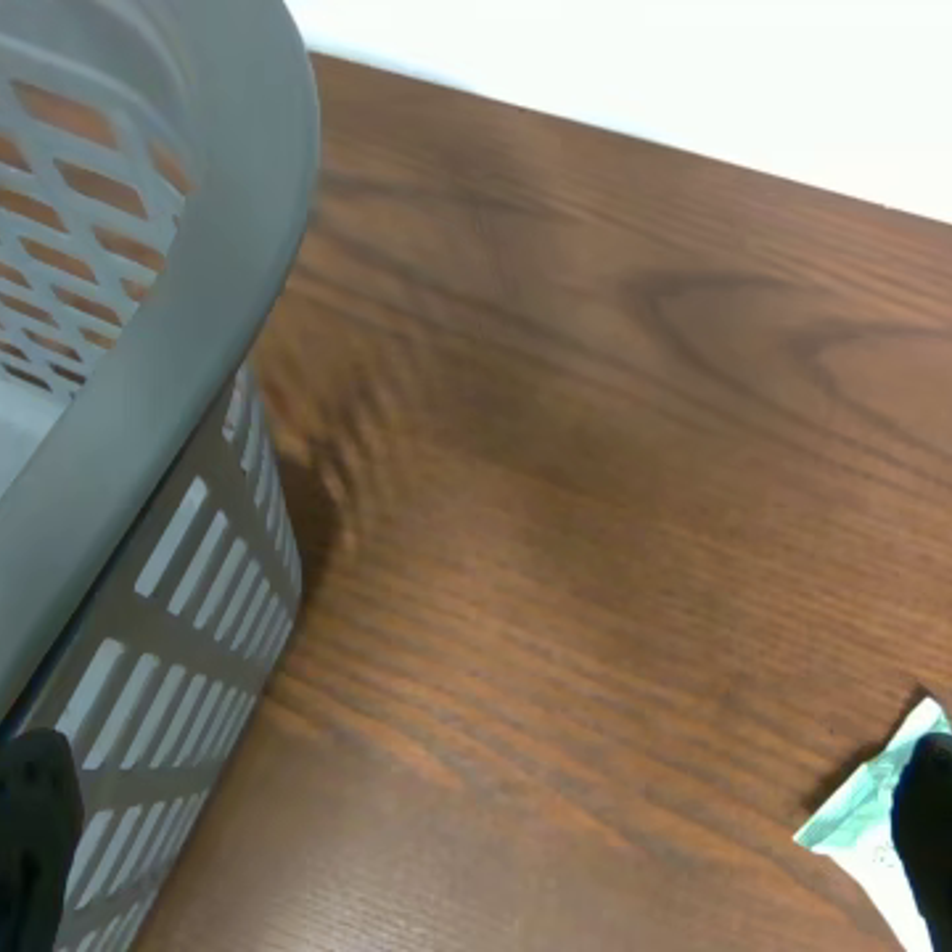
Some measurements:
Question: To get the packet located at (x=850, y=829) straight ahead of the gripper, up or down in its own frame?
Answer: Down.

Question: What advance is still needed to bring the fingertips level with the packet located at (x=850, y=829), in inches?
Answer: 6.8 in.

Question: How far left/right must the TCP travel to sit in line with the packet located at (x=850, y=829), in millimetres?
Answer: Right: 147 mm.

